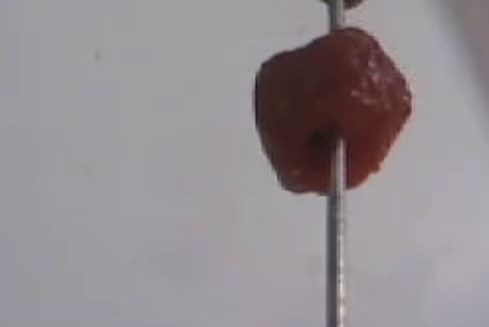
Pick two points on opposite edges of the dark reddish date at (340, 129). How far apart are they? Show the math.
Real span ≈ 2.0 cm
Edges: (306, 45), (362, 181)
Span in the image = √((362 − 306)² + (181 − 45)²) = 147 px
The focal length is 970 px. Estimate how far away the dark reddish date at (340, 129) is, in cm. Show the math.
Distance from the camera = focal length × real span / span in the image = 970 × 2.0 / 147 = 13.2 cm
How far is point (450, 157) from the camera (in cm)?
24.4
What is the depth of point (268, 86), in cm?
13.2
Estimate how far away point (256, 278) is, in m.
0.214
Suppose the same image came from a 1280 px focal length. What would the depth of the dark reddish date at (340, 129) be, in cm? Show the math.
Distance from the camera = focal length × real span / span in the image = 1280 × 2.0 / 147 = 17.4 cm
